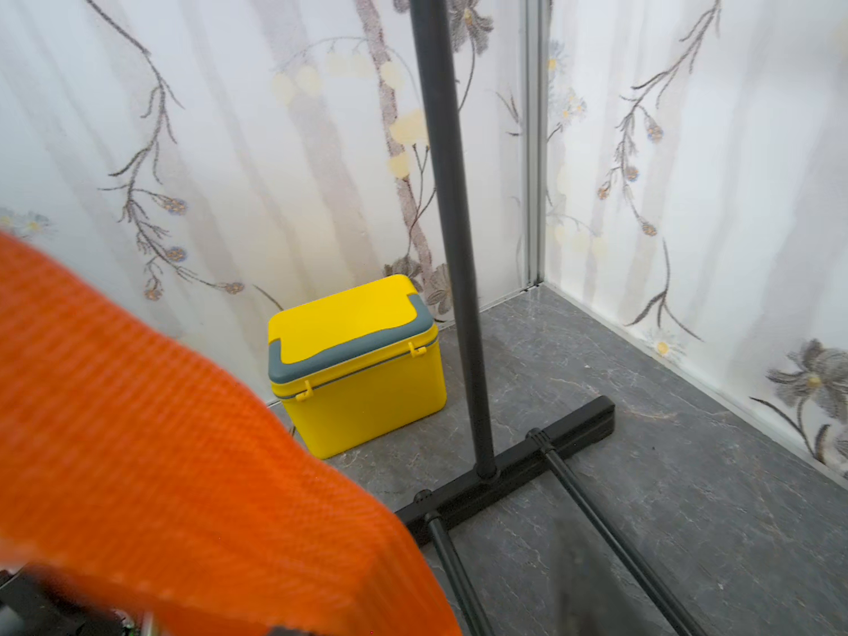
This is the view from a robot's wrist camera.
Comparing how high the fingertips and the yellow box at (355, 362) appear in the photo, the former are lower.
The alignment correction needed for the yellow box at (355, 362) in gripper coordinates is 12.5 centimeters left and 16.1 centimeters down.
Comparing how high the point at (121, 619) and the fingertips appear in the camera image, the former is lower.
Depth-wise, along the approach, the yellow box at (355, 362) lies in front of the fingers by 34.2 centimeters.
